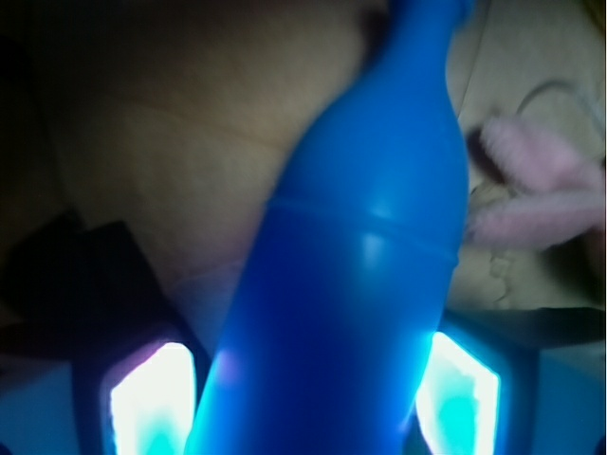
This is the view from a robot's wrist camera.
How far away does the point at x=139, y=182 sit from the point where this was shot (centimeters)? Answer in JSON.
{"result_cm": 9.8}
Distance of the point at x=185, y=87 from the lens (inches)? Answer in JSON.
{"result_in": 3.8}
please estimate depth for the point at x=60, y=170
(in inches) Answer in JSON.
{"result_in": 3.8}
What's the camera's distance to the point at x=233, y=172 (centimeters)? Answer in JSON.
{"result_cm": 9.9}
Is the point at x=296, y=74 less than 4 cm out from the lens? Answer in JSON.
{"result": false}
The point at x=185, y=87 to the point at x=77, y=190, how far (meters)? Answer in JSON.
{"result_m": 0.047}
